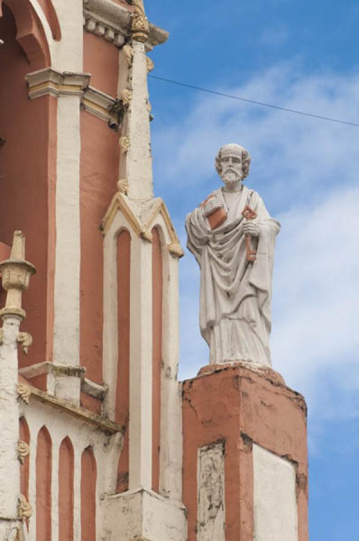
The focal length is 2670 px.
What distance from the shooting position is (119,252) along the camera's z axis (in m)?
20.9

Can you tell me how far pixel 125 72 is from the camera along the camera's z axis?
21797 millimetres

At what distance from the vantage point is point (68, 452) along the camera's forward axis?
778 inches

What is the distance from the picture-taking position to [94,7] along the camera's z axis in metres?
21.9

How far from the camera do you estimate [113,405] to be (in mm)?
20281

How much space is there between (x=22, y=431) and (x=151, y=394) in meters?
1.31

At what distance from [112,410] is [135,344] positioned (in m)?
0.54

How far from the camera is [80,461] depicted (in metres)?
19.8

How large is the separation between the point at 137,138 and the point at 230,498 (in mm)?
3301

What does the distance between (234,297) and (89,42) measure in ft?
8.62

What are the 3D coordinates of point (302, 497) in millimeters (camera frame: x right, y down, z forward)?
(934, 1721, 20266)

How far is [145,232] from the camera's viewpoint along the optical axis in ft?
68.2

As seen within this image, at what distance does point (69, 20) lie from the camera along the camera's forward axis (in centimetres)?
2162

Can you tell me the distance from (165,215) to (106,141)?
0.89m

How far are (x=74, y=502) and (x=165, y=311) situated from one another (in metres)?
1.93

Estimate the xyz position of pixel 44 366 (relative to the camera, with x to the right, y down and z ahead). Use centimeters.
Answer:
(-101, 72, 1997)

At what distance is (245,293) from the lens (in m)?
20.7

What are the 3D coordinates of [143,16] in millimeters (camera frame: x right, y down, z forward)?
(-298, -2098, 22078)
